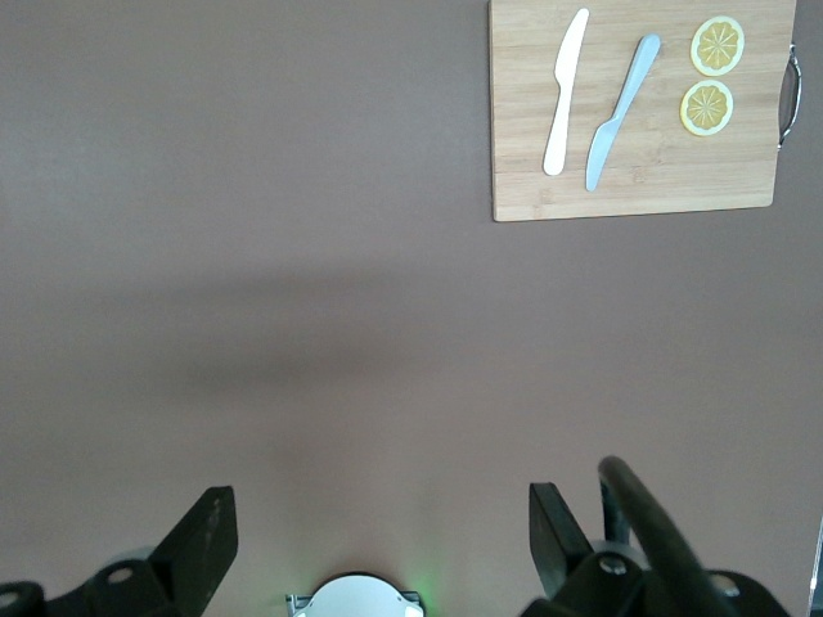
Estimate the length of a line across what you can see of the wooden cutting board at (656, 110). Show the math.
Actual size: about 32.3 cm
Edge pixels: (493, 110), (777, 110)
Size in pixels = 777 - 493 = 284 px
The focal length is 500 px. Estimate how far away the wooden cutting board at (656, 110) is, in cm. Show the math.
Distance from the camera = focal length * actual size / size in pixels = 500 * 32.3 / 284 = 56.9 cm
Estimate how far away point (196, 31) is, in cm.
53.2
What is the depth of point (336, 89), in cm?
54.9
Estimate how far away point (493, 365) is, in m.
0.627
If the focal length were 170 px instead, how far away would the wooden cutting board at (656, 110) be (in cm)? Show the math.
Distance from the camera = focal length * actual size / size in pixels = 170 * 32.3 / 284 = 19.3 cm
